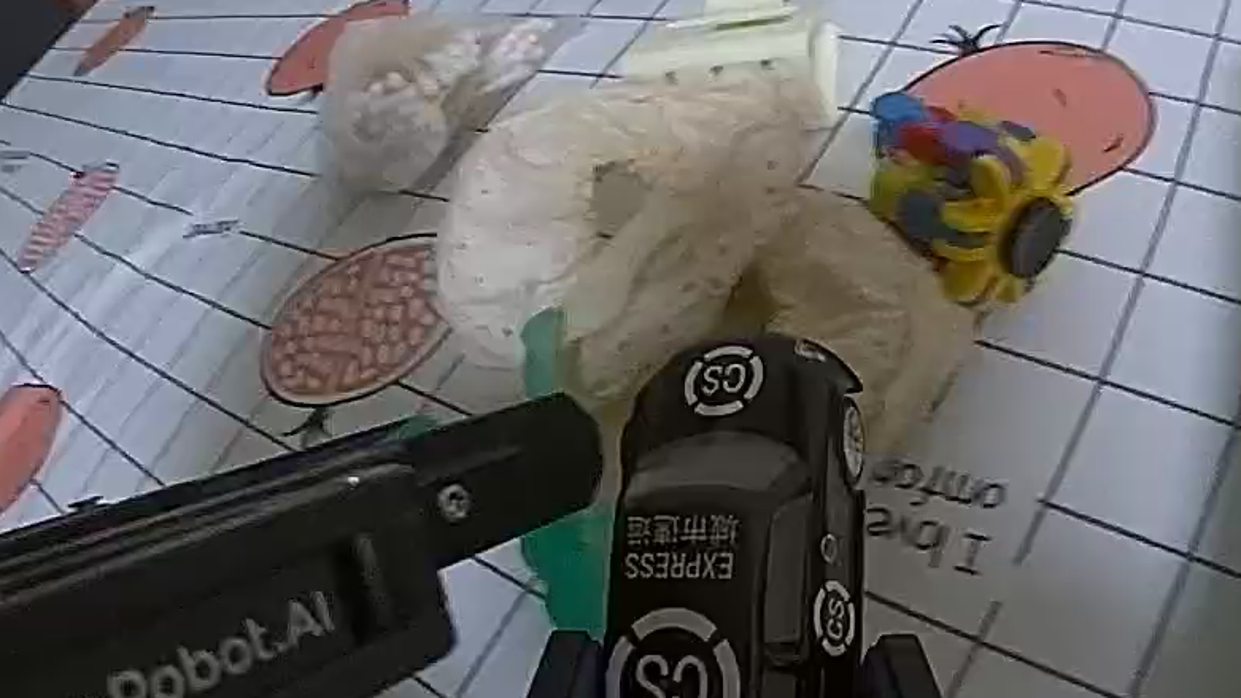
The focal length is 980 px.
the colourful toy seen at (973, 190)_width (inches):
1.6
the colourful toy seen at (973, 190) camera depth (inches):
7.1
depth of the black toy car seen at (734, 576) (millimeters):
113
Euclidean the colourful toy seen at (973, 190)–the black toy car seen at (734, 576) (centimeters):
10.2
